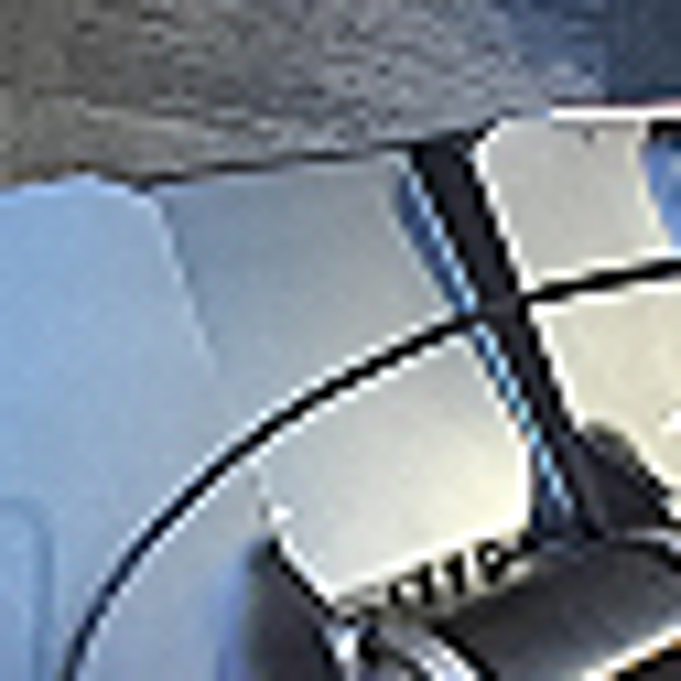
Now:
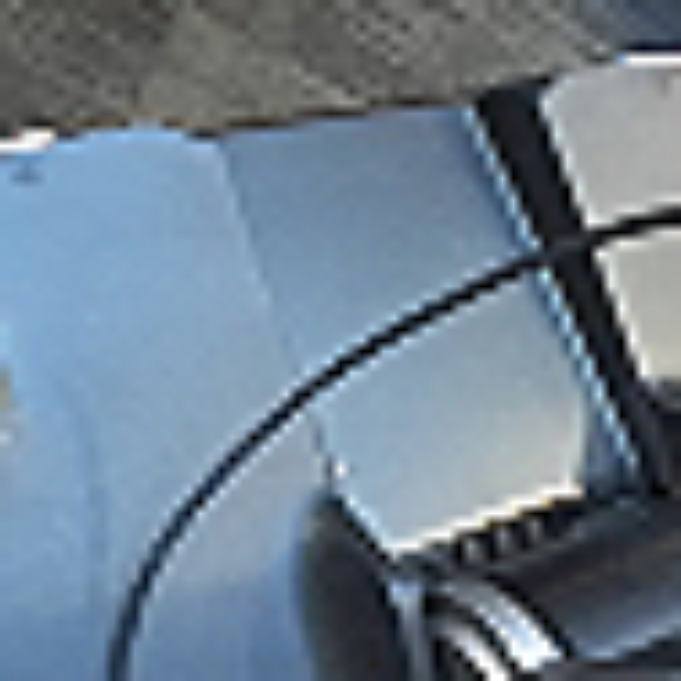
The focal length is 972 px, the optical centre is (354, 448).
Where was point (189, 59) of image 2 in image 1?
out of view
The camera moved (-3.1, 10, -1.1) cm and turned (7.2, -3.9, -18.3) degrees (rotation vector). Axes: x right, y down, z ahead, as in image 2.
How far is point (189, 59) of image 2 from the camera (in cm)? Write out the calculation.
In image 1: out of view, so can't triangulate
Depth ≈ 76.1 cm
